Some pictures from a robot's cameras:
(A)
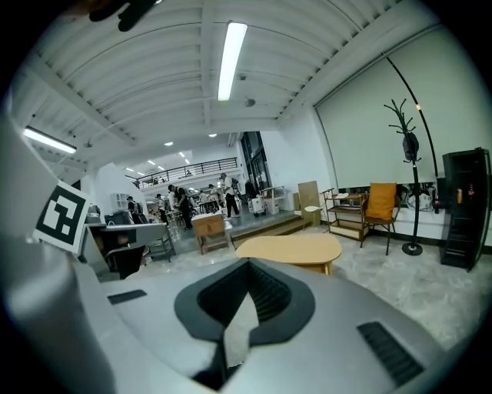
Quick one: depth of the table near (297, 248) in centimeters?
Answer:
97 cm
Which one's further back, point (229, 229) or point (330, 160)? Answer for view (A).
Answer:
Point (229, 229)
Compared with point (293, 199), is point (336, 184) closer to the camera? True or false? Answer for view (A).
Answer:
True
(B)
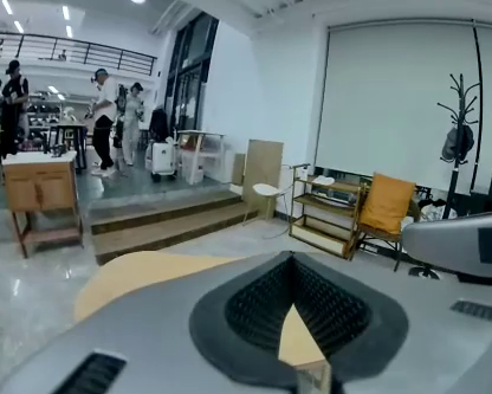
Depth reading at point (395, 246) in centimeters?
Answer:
135 cm
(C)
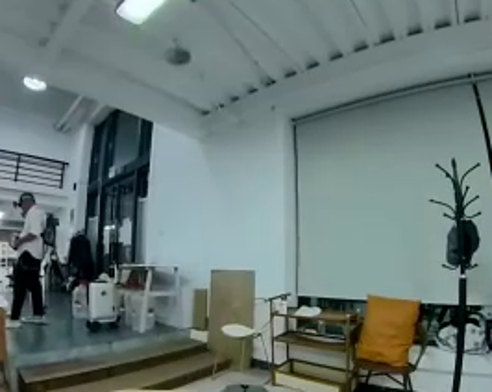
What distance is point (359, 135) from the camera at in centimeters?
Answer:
260 cm
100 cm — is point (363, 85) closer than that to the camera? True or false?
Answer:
False
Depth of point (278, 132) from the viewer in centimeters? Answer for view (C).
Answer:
296 cm
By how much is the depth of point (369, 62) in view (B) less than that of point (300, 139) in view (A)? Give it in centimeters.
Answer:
117 cm
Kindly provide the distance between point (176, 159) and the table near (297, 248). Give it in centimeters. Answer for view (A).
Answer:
516 cm
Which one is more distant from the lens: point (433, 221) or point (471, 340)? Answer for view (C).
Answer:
Point (433, 221)
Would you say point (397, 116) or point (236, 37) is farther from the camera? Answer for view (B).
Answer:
Point (236, 37)
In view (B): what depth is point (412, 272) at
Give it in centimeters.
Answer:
115 cm
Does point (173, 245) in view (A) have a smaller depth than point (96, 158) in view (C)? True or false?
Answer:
True
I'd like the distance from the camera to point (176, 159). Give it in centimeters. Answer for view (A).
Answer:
422 cm
